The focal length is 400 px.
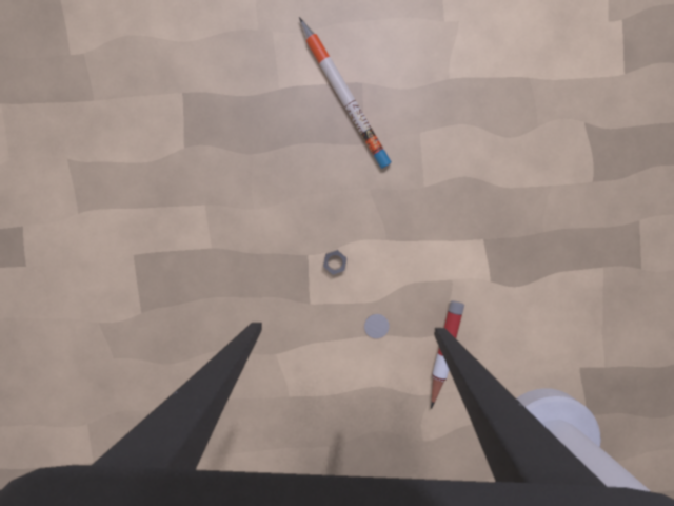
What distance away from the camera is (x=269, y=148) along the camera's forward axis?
351mm

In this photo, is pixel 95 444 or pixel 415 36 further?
pixel 95 444

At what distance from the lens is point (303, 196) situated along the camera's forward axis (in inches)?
14.03

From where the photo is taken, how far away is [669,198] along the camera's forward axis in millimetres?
371

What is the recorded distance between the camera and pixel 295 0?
0.340 meters

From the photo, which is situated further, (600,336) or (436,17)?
(600,336)

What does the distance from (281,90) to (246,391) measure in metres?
0.270

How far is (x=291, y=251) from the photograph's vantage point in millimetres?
360

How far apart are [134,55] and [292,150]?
0.498 ft

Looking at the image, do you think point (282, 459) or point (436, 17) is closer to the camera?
point (436, 17)

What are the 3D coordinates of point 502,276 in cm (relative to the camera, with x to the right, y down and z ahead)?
(15.2, 2.2, 37.1)

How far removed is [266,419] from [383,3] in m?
0.381

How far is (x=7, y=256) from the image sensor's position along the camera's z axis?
350 millimetres

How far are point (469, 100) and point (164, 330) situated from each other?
33.7 cm

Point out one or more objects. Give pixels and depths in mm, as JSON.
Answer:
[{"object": "nut", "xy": [335, 269], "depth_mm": 356}, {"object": "marker", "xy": [439, 364], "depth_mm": 364}, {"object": "coin", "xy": [376, 326], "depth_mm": 368}, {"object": "pen", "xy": [345, 96], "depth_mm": 339}]

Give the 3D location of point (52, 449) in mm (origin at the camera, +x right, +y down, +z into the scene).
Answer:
(-259, 179, 368)

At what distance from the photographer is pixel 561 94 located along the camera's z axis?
357 mm

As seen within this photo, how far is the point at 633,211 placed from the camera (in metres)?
0.370
